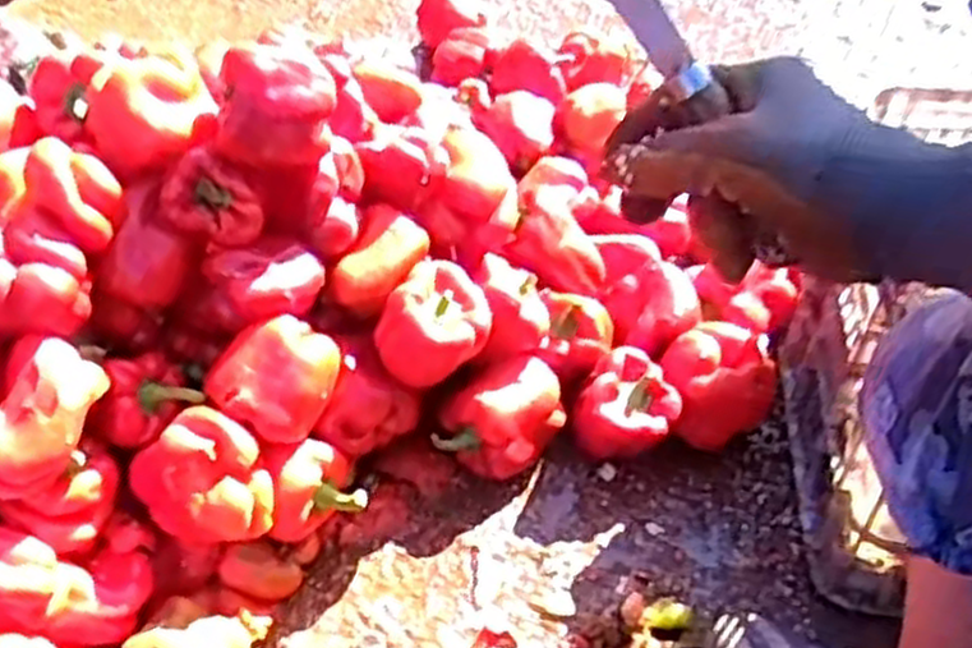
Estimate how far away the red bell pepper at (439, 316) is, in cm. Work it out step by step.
Edge pixels: (385, 371), (475, 282)
Actual span ≈ 10.9 cm
Span in pixels = sqrt((475 - 385)^2 + (371 - 282)^2) = 127 px
Focal length ≈ 1010 px
Distance = focal length * actual span / span in pixels = 1010 * 10.9 / 127 = 86.7 cm
